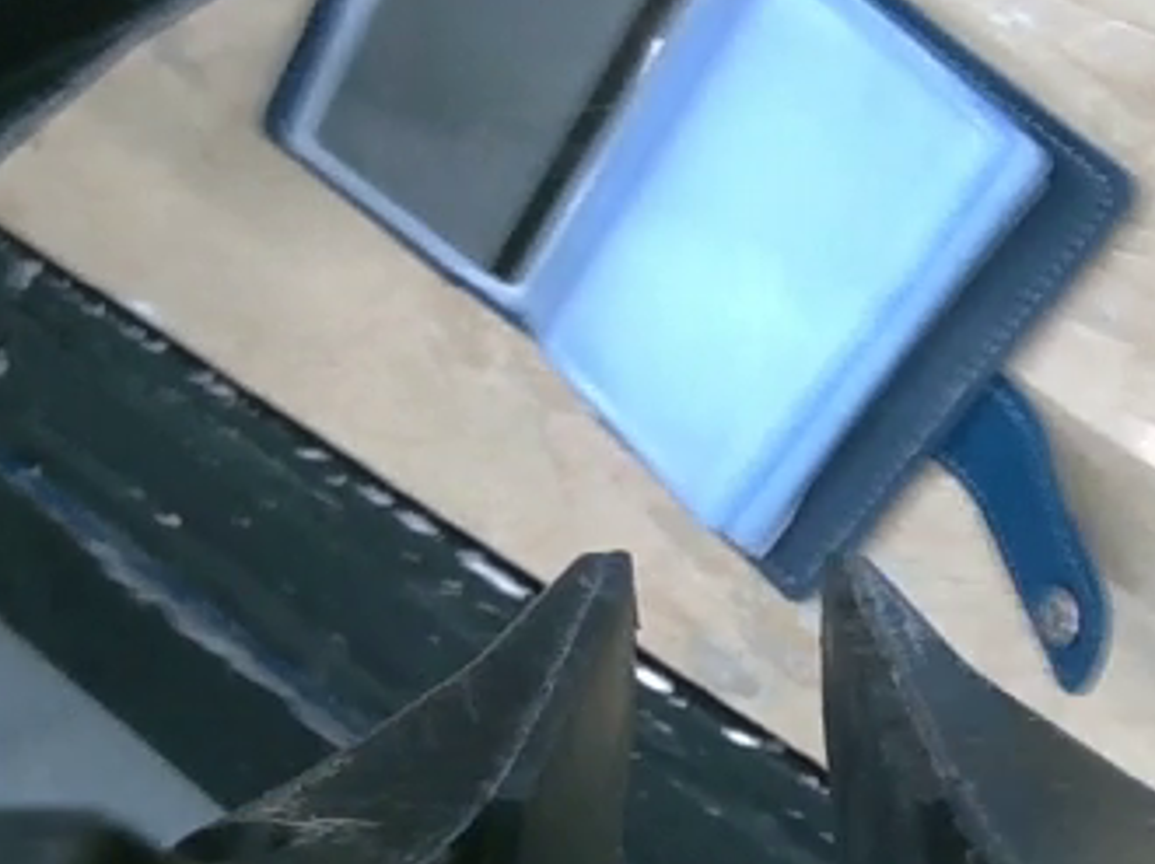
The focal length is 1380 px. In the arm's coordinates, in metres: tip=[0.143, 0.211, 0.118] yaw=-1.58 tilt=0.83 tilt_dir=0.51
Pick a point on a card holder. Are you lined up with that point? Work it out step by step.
Card holder: pixel (656, 120)
Spot straight below the gripper: (1021, 422)
Offset right in the image ≈ -0.069 m
Offset up in the image ≈ 0.053 m
Image right, in the arm's axes = (cos(yaw), sin(yaw)) = (cos(-1.58), sin(-1.58)) = (-0.009, -1.000)
Image up, in the arm's axes = (-sin(yaw), cos(yaw)) = (1.000, -0.009)
Move = offset right × image right + offset up × image up = -0.069 × (-0.009, -1.000) + 0.053 × (1.000, -0.009) = (0.054, 0.069) m
Target = tip + move = (0.143, 0.211) + (0.054, 0.069) = (0.197, 0.280) m
Distance to move = √(0.054² + 0.069²) = 0.088 m
Lined up (within 0.02 m)? 0.088 ≥ 0.02, so no
